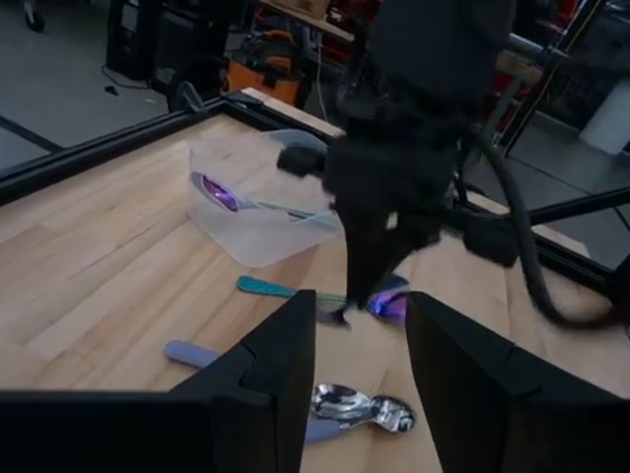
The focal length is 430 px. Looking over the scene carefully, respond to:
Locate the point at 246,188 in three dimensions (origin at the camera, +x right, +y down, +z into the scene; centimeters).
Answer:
(-9.1, -6.4, 57.1)

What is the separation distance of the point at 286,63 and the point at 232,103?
6.413 feet

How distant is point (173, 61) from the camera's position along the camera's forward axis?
8.425 feet

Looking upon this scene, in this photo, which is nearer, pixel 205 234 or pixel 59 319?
pixel 59 319

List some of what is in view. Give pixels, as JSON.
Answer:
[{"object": "clear tub", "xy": [267, 209]}]

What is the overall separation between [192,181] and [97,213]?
4.04 inches

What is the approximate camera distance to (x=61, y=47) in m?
2.746

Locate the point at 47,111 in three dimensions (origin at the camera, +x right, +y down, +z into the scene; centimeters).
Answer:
(-130.9, -61.5, 211.6)

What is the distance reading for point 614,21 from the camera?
4.230 m

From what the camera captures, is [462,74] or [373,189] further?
[373,189]

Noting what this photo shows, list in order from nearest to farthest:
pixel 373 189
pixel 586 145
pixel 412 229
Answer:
1. pixel 373 189
2. pixel 412 229
3. pixel 586 145

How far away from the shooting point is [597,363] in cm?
51.9

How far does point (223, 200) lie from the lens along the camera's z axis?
1.578ft

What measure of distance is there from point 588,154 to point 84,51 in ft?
16.360

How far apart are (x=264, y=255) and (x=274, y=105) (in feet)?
1.427

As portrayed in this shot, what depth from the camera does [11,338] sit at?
0.992 ft

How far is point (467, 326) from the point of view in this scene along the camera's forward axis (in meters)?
0.082

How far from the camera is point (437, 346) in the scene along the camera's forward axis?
8.3 cm
